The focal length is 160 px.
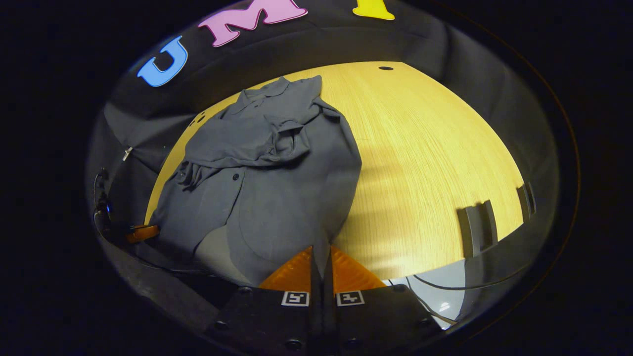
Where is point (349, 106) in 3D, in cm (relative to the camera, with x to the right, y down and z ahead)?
(6.8, -18.3, 29.6)

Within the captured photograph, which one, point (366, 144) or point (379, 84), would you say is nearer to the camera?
point (366, 144)

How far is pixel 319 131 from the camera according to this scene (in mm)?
230

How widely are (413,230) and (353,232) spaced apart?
72 mm

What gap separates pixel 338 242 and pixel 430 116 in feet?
0.99

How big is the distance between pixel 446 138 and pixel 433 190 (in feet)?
0.40

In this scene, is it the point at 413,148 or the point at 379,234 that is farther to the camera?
the point at 413,148

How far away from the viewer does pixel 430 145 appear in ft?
0.65

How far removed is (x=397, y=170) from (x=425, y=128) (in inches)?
4.76

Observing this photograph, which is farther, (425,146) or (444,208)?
(425,146)

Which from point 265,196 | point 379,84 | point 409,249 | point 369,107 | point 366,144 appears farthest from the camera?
point 379,84

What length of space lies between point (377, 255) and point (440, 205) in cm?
10.6

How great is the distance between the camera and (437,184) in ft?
0.55

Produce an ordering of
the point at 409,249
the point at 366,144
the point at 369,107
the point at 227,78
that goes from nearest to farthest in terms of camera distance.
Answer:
the point at 409,249
the point at 366,144
the point at 369,107
the point at 227,78

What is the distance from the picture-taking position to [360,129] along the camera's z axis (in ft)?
0.83

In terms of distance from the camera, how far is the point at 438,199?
0.16 metres

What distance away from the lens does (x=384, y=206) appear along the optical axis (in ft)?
0.58

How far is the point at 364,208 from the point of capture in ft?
0.60

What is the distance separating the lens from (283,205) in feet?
0.59

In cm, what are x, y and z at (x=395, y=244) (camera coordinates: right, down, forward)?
(8.7, 7.9, 15.0)

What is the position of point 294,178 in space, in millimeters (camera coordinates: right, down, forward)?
(-28, -5, 198)

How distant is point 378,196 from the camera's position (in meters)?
0.19

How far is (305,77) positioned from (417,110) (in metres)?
0.42
